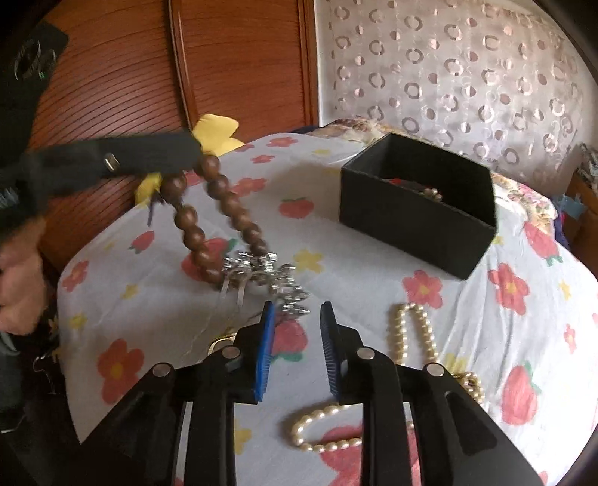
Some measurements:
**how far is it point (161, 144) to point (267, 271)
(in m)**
approximately 0.100 m

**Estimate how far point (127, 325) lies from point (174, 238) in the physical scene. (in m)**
approximately 0.101 m

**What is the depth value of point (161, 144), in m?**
approximately 0.075 m

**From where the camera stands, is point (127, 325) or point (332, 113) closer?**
point (127, 325)

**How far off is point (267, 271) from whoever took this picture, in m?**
approximately 0.149 m

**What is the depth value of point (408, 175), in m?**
approximately 0.239 m

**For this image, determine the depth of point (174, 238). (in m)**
approximately 0.211 m

